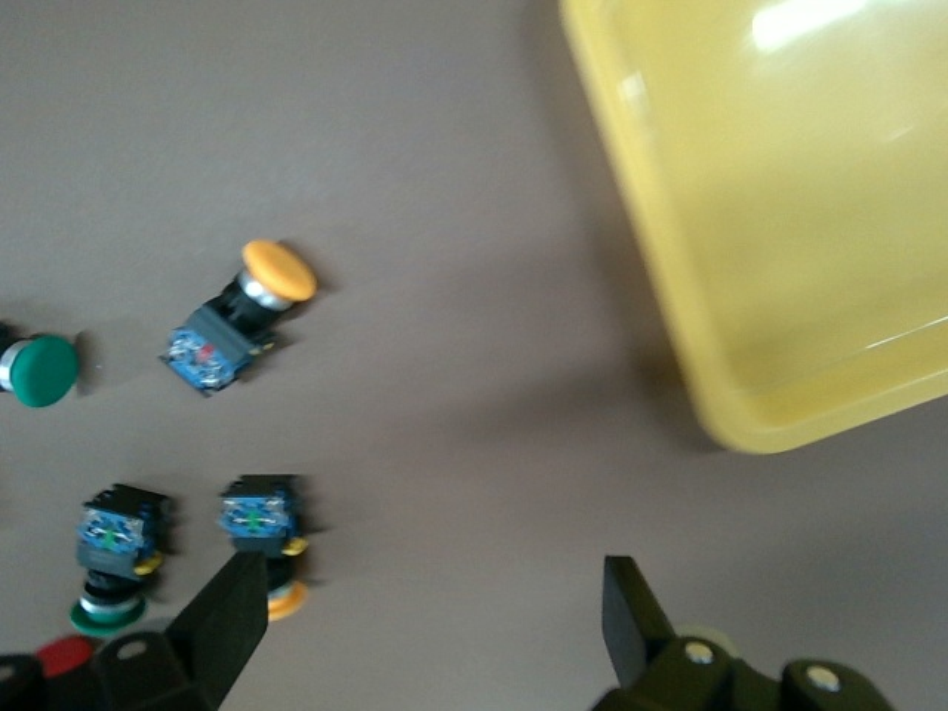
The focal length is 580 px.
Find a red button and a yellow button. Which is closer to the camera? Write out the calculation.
Red button: pixel (64, 655), depth ≈ 35.2 cm
Yellow button: pixel (285, 274), depth ≈ 28.4 cm
Comparison: 28.4 < 35.2
Answer: yellow button
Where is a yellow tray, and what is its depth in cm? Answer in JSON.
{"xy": [775, 129], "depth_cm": 28.3}
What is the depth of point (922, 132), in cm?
28.2
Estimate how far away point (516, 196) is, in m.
0.295
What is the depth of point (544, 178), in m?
0.292
